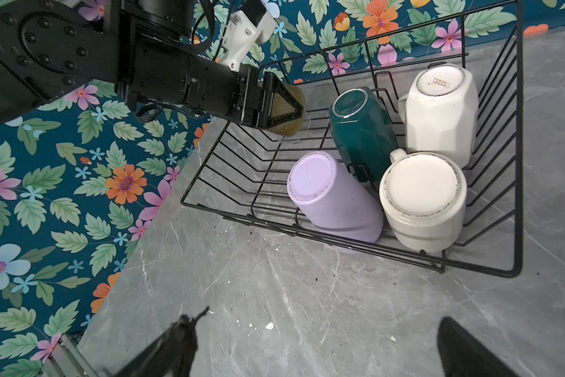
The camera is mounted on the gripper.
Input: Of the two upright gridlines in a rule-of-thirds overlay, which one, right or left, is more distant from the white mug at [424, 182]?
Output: left
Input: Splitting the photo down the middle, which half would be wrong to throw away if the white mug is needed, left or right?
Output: right
